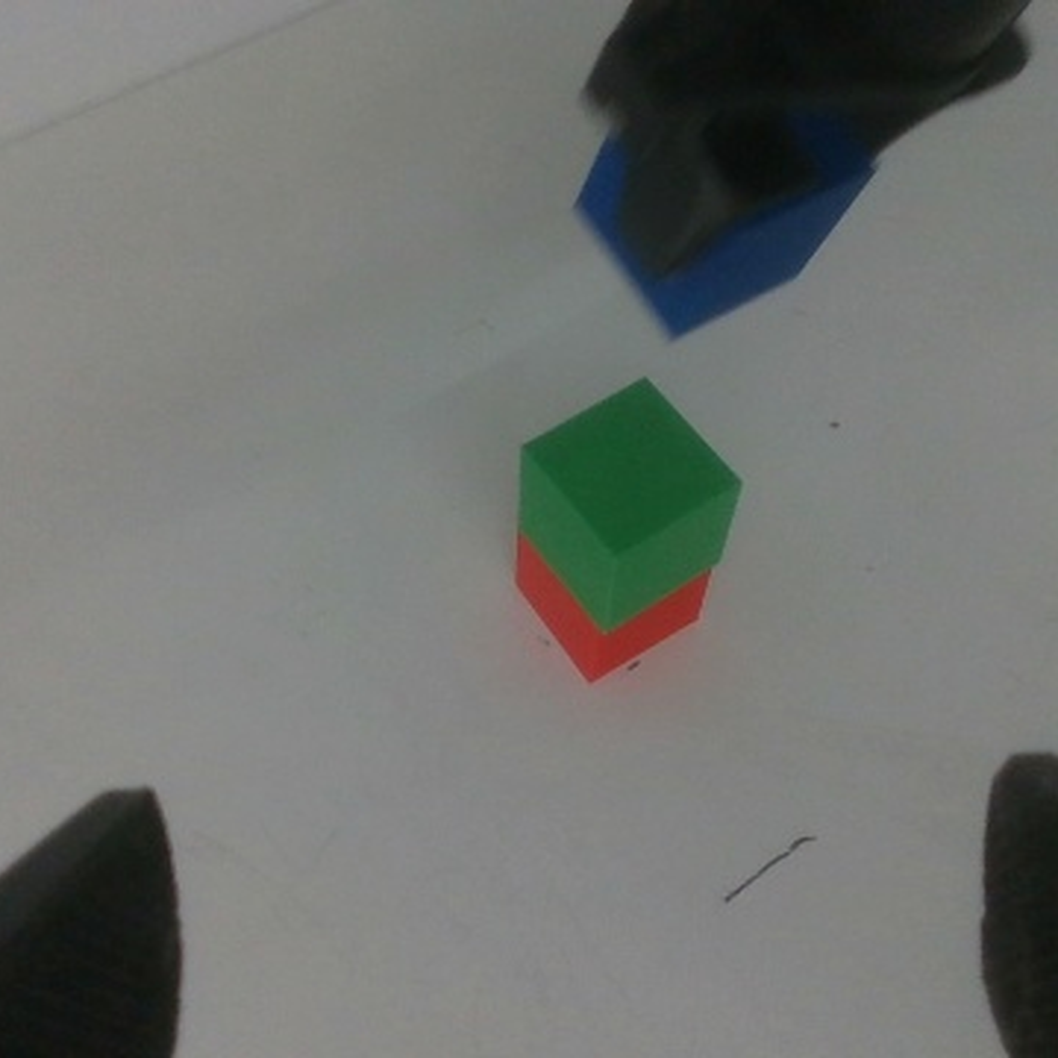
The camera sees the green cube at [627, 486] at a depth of 0.40 m.
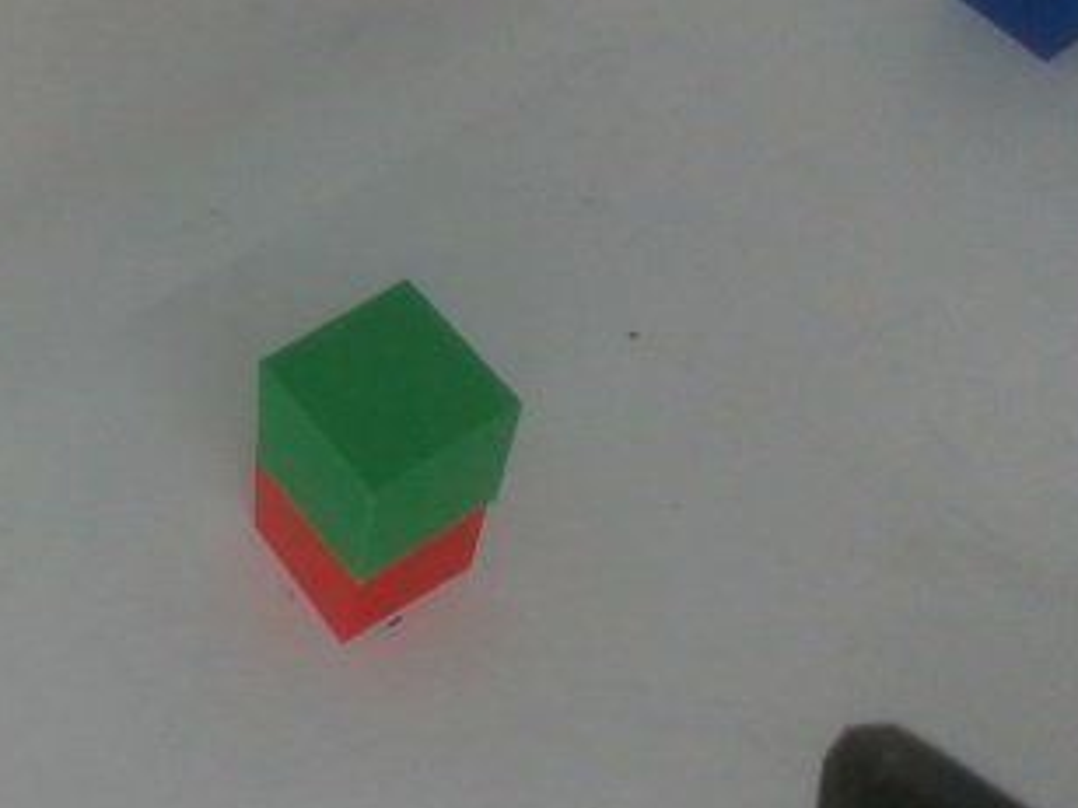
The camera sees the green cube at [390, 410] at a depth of 0.40 m.
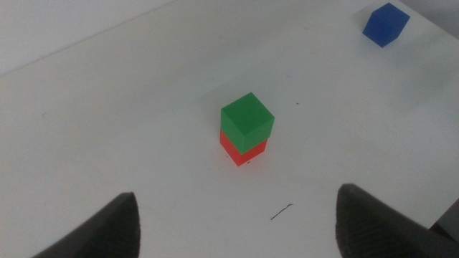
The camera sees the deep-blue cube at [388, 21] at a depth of 0.58 m.
